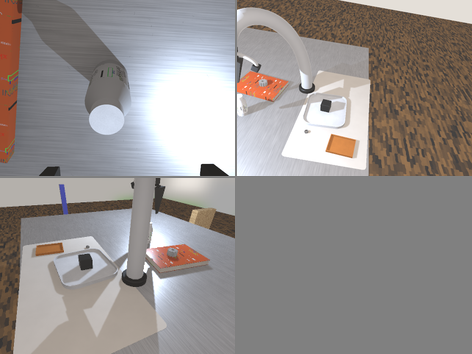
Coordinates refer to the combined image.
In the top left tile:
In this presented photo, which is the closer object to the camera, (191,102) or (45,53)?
(45,53)

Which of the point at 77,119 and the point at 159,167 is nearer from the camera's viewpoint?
the point at 77,119

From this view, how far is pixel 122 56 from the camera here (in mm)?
270

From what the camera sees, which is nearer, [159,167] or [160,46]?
[160,46]

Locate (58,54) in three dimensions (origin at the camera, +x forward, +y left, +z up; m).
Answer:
(0.269, 0.074, 0.041)

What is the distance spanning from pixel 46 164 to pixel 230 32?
32.0 cm

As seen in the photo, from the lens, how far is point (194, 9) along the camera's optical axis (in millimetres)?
248

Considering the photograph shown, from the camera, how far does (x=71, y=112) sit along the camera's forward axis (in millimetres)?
301

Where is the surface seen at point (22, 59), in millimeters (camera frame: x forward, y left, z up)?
(271, 119, 36)

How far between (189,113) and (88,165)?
0.17 m

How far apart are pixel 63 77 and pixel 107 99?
115 mm

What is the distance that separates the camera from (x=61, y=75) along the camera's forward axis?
27.9cm

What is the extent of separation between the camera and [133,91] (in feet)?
0.95

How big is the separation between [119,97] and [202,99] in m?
0.15

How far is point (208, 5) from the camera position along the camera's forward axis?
0.25 metres

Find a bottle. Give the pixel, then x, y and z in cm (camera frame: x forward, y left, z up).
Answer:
(108, 97), at (19.1, 0.8, -0.8)

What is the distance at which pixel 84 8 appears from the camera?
24.7 cm

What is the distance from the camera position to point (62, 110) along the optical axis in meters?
0.30
